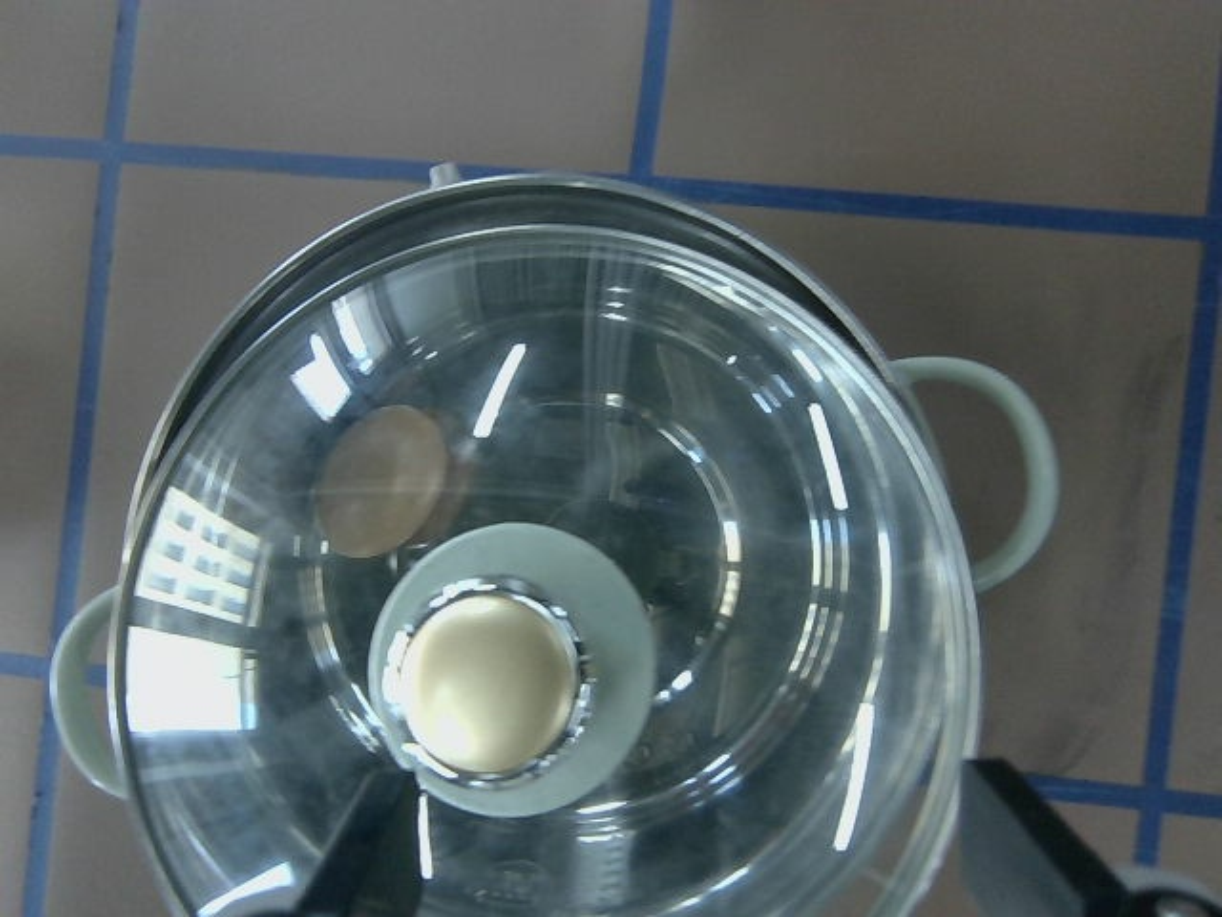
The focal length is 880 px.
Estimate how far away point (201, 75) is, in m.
0.40
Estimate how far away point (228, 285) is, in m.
0.40
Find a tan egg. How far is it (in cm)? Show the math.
Pixel: (396, 447)
Endpoints: (344, 555), (416, 410)
Size in pixels = sqrt((416 - 344)^2 + (555 - 410)^2) = 162 px
Actual size: about 5.3 cm
Depth = focal length * actual size / size in pixels = 880 * 5.3 / 162 = 28.8 cm
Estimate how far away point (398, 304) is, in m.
0.26
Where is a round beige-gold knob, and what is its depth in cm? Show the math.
Pixel: (485, 686)
Endpoints: (460, 768), (516, 600)
Size in pixels = sqrt((516 - 460)^2 + (768 - 600)^2) = 177 px
Actual size: about 4.0 cm
Depth = focal length * actual size / size in pixels = 880 * 4.0 / 177 = 19.9 cm
